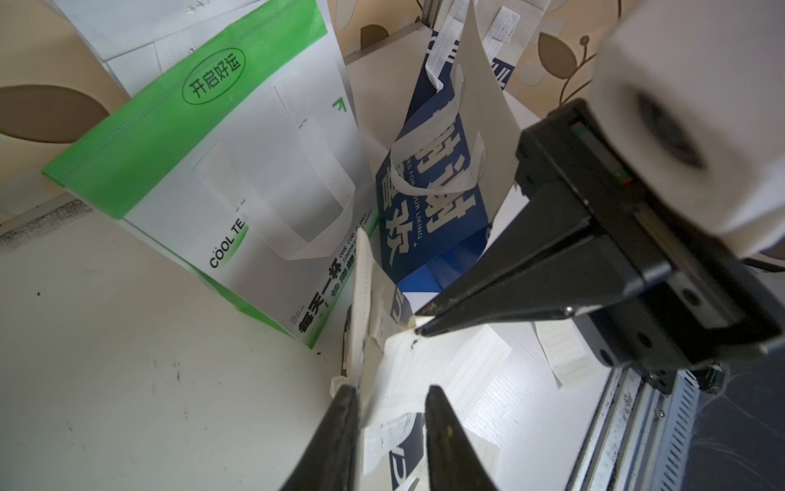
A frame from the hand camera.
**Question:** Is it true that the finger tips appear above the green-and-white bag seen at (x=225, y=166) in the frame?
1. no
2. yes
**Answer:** 1

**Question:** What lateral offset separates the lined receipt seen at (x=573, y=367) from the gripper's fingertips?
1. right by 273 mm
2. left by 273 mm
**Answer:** 1

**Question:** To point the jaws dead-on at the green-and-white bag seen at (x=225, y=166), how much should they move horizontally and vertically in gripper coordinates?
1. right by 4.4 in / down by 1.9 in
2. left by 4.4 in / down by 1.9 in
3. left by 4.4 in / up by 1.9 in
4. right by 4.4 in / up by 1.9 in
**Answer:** 3

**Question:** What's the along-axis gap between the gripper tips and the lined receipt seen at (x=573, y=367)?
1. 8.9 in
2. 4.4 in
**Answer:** 1

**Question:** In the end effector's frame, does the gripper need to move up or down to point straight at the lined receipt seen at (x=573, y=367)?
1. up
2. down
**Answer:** 2

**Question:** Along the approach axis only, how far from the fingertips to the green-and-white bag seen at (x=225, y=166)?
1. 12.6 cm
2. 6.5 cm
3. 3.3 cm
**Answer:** 1

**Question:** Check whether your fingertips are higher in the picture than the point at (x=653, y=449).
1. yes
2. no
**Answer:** 1

